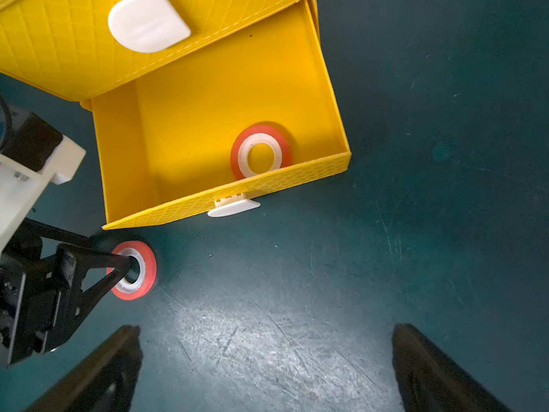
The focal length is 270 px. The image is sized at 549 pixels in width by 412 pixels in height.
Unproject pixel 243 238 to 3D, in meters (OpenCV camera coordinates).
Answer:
(-0.028, 0.027, 0.240)

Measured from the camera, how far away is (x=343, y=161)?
0.580 feet

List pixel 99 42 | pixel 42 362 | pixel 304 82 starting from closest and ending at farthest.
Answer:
pixel 99 42
pixel 304 82
pixel 42 362

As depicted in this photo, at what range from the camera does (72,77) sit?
164 mm

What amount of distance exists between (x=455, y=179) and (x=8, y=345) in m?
0.32

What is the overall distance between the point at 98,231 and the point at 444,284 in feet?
1.04

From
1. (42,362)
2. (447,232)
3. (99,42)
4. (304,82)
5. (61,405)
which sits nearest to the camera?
(61,405)

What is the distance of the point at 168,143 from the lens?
0.844 feet

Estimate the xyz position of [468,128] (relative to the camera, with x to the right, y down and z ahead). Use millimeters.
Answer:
(145, -55, 209)

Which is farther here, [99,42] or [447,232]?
[447,232]

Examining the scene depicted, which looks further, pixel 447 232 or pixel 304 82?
pixel 304 82

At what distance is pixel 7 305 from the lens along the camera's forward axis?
0.16m

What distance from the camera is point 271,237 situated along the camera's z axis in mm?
234

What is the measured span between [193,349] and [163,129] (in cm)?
19.6

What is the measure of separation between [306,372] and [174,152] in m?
0.21

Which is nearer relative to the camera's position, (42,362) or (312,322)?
(312,322)

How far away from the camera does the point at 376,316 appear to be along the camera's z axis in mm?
213

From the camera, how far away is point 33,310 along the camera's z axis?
0.542 feet

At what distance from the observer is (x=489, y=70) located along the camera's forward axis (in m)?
0.21

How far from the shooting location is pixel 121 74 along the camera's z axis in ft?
0.57

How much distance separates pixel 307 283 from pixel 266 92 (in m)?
0.16

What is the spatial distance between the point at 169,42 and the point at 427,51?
0.653 feet

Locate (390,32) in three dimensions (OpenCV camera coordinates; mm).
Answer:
(97, -137, 226)
